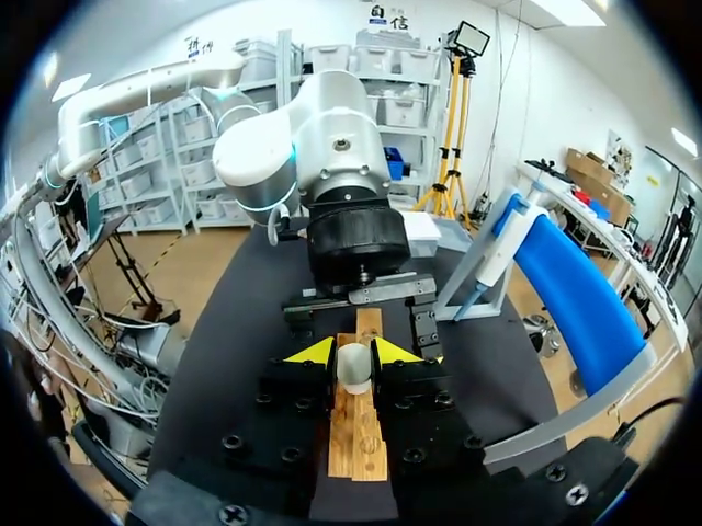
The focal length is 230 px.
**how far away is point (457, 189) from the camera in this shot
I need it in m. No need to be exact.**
2.26

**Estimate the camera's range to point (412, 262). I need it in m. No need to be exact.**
0.56

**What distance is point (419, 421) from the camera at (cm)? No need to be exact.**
6

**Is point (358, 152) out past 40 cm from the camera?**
No.

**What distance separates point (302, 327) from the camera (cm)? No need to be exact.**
19

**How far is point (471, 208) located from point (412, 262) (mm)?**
2306

